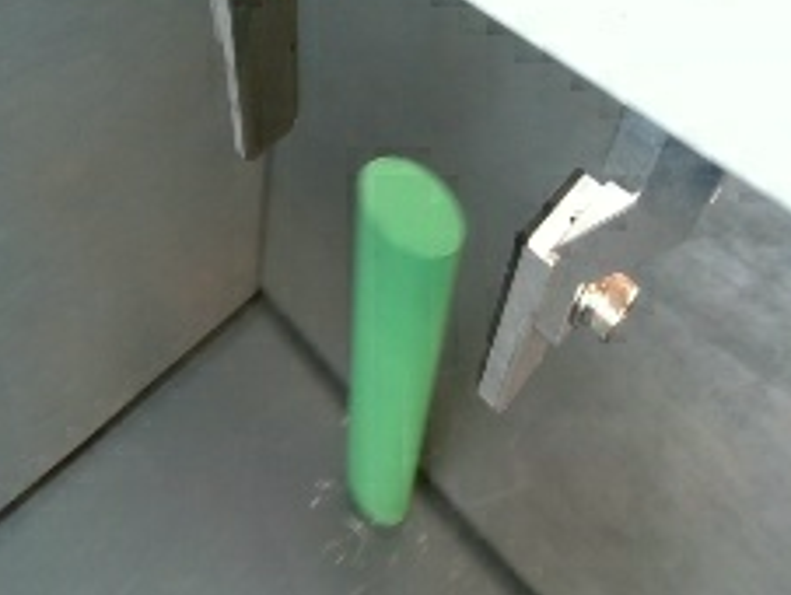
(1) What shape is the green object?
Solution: It is a long cylinder.
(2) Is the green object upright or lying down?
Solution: The green object is standing upright.
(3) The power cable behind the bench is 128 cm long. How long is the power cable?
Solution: The power cable is 128 cm long.
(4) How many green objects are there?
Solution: Just one.
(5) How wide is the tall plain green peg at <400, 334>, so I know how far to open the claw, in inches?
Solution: 1.5
